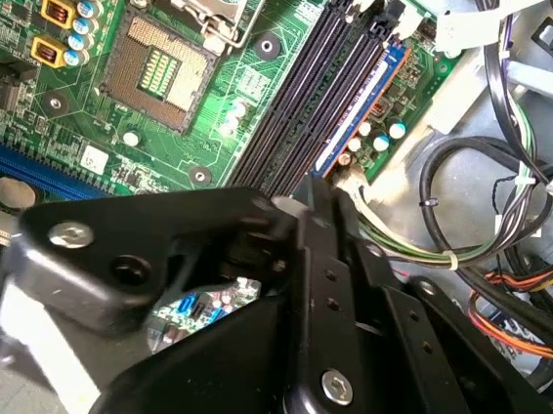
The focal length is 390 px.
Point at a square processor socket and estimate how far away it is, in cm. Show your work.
Location: (158, 72)
Edges: (136, 109), (174, 33)
Size in the image = sqrt((174 - 136)^2 + (109 - 33)^2) = 85 px
Real size: about 4.1 cm
Depth = focal length * real size / size in the image = 390 * 4.1 / 85 = 18.8 cm
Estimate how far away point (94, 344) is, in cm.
6.3
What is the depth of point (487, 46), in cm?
15.5
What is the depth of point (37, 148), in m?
0.197
